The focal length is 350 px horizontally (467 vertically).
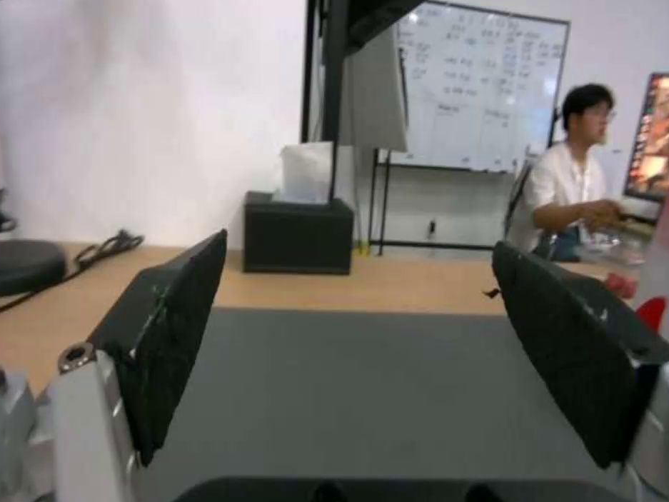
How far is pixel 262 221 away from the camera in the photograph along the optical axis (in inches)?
23.53

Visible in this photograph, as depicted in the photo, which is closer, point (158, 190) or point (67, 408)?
point (67, 408)

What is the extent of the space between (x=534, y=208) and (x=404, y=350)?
79.70 inches

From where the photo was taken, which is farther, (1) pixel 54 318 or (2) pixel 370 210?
(2) pixel 370 210

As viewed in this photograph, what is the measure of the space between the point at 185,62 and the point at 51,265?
34.0cm

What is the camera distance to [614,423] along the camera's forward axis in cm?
7.8

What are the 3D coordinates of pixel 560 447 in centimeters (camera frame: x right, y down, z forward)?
(21.1, 13.8, 32.4)

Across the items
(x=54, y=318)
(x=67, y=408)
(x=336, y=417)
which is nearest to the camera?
(x=67, y=408)

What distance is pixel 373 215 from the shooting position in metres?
2.971

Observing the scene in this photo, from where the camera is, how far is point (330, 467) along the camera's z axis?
28.0cm

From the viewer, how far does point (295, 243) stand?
619 mm

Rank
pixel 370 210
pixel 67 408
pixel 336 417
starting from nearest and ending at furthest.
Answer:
pixel 67 408 < pixel 336 417 < pixel 370 210

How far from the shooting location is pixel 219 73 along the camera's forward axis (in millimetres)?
657

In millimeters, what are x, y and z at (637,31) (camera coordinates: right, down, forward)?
(2879, -1570, 3336)

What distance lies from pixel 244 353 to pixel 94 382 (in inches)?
13.61

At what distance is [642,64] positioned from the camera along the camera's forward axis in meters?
3.414

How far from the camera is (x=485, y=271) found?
0.759 metres

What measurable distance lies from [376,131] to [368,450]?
1744mm

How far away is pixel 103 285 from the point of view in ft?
1.674

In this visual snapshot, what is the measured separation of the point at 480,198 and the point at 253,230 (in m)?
3.232

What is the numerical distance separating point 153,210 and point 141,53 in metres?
0.214

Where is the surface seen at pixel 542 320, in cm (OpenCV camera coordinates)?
(6.0, 1.5, 10.0)
